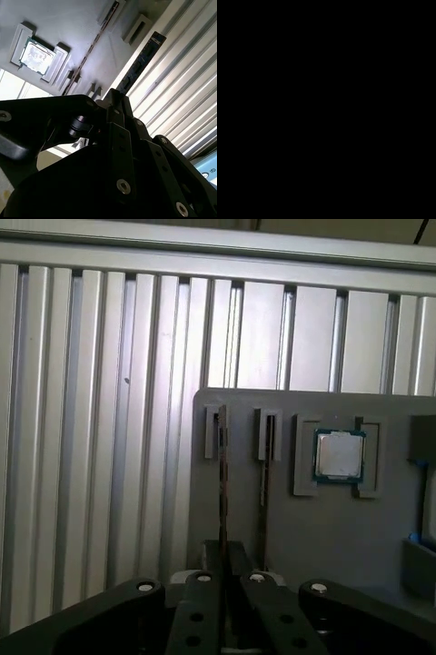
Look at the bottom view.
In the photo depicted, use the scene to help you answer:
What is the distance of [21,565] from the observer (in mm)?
261

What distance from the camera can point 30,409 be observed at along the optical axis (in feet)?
0.849

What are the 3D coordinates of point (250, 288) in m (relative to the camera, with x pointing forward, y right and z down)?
(0.268, 0.024, -0.110)

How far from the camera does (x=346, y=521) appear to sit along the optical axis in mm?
270

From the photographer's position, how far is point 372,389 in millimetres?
275

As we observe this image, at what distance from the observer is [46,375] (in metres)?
0.259

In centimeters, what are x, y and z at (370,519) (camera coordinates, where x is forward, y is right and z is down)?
(27.2, 11.3, 6.2)

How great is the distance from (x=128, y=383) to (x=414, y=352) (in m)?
0.217

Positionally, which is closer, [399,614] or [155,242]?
[399,614]

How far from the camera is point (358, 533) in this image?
0.890 feet

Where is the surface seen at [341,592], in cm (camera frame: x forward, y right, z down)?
(10.6, 3.6, 4.6)

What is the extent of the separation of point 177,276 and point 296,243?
91mm

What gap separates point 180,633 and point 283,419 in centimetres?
19.9

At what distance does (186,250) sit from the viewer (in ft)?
0.884

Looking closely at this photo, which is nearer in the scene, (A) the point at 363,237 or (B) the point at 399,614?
(B) the point at 399,614

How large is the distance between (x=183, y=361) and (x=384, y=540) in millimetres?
200

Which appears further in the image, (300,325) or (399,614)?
(300,325)

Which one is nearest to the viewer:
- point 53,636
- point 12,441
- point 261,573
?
point 53,636

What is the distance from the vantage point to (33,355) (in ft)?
0.847

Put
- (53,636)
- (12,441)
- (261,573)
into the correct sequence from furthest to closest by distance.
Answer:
(12,441) > (261,573) > (53,636)

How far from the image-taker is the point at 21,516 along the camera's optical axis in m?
0.260

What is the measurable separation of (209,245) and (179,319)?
59 mm

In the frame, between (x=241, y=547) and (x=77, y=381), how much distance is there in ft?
0.586
